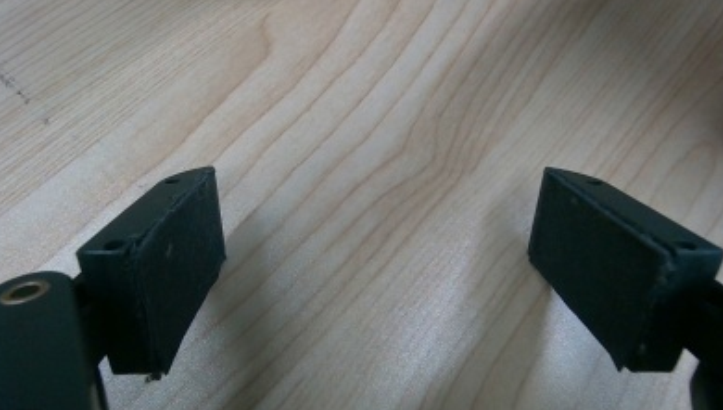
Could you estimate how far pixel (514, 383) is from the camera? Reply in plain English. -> Its depth is about 9 centimeters.
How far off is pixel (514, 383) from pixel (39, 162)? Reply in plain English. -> roughly 14 centimeters
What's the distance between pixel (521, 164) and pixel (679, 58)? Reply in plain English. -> I'd say 7 centimeters.
